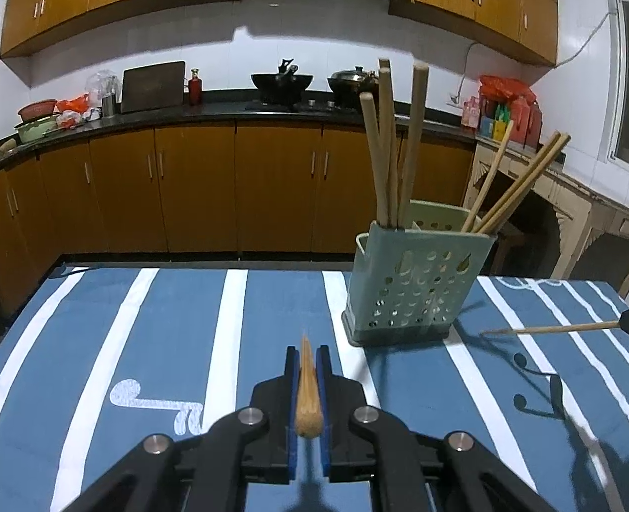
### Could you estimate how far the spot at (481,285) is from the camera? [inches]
17.7 in

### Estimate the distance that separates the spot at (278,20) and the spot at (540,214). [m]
1.866 m

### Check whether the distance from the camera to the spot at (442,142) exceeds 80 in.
Nope

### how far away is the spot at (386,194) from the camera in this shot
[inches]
8.4 in

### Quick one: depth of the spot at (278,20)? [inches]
56.0 in

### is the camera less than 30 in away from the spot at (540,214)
Nope

